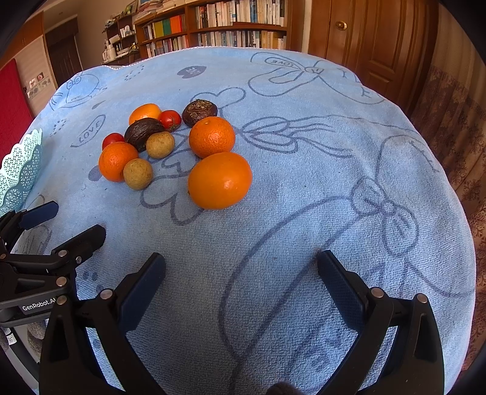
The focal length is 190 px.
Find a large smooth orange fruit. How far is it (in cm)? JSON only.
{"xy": [220, 180], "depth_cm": 11.2}
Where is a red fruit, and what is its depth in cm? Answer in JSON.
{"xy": [169, 118], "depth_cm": 17.9}
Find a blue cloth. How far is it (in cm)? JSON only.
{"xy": [242, 314], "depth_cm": 9.2}
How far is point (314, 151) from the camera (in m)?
0.164
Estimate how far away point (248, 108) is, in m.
0.210
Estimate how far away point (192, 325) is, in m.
0.087
